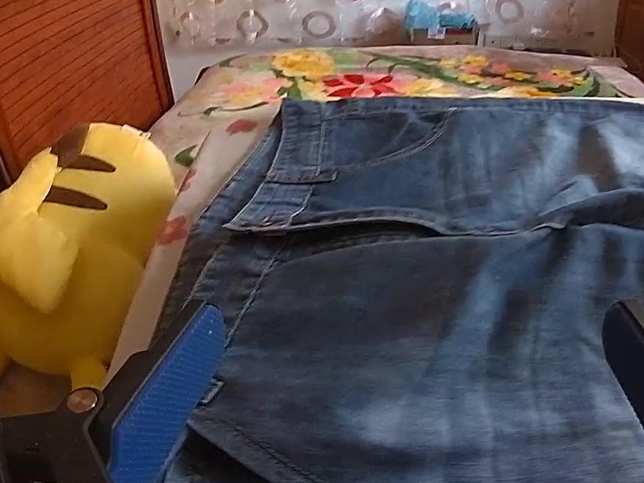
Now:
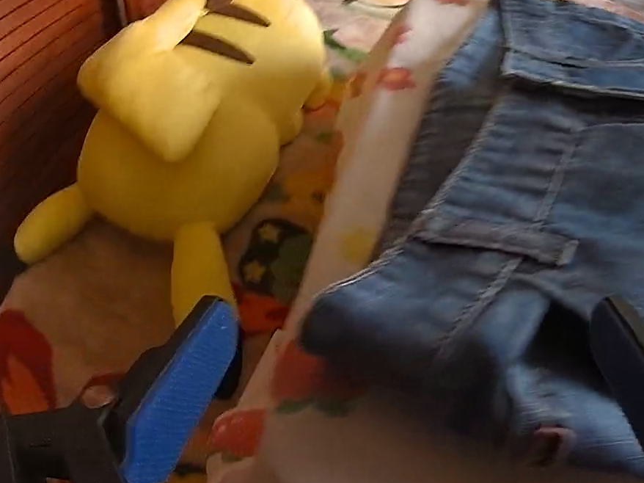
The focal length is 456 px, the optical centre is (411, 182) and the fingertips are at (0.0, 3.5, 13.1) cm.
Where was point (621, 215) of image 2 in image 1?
[285, 347]
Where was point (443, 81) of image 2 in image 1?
[195, 232]
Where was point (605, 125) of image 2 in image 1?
[292, 261]
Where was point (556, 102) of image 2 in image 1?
[258, 245]
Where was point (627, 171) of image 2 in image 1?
[297, 305]
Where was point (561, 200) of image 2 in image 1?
[234, 344]
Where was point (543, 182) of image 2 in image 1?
[227, 328]
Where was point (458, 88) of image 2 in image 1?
[203, 238]
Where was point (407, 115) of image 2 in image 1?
[171, 267]
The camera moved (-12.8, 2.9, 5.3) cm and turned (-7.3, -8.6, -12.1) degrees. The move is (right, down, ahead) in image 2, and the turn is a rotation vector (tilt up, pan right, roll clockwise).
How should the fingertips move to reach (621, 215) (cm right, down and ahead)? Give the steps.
In image 1: (285, 347)
Lens distortion: too large to triangulate
Depth by eye ~ 17.0 cm
Right of the camera ~ 8.5 cm
Down from the camera ~ 1.3 cm
From the fingertips = (right, down, depth) - fingertips = (8.5, 1.3, 17.0) - (0.0, 3.5, 13.1) = (8.5, -2.2, 3.9) cm
Would closing now pinch that exact spot? no
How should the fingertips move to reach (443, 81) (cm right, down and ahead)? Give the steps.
In image 1: (195, 232)
Lens distortion: too large to triangulate
Depth by eye ~ 26.5 cm
Right of the camera = (x - centre x) * depth / focal length = (443 - 411) * 26.5 / 456 = 1.9 cm
Down from the camera = (y - centre y) * depth / focal length = (81 - 182) * 26.5 / 456 = -5.9 cm
From the fingertips = (right, down, depth) - fingertips = (1.9, -5.9, 26.5) - (0.0, 3.5, 13.1) = (1.9, -9.4, 13.4) cm
Would closing now pinch that exact spot? no
